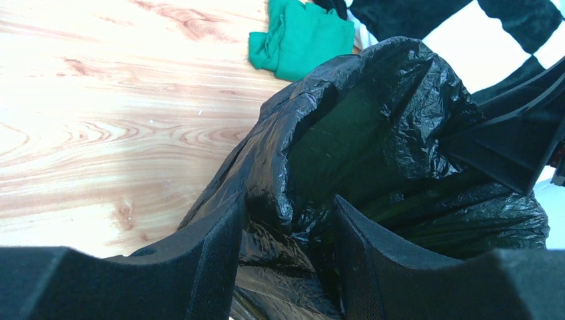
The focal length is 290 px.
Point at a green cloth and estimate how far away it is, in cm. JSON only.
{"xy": [308, 37], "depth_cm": 49.0}
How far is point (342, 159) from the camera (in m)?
0.29
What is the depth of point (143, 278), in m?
0.05
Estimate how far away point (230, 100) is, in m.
0.42
